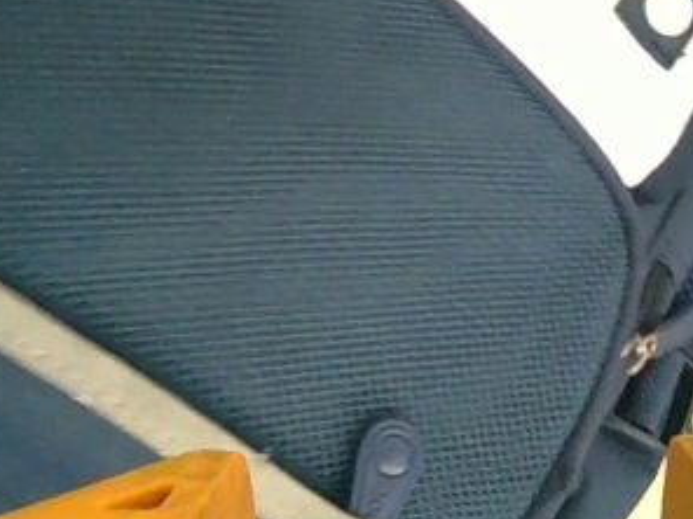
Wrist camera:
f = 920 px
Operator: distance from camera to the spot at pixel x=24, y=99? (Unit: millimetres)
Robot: 162 millimetres
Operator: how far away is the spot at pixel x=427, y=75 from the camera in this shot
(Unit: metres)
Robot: 0.190 metres
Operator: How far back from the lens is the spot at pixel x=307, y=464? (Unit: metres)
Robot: 0.182 metres
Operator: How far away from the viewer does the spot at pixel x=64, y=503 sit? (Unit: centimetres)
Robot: 8.5 centimetres
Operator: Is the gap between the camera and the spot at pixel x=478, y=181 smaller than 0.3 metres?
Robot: yes
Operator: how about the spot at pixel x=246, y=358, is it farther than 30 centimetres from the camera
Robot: no
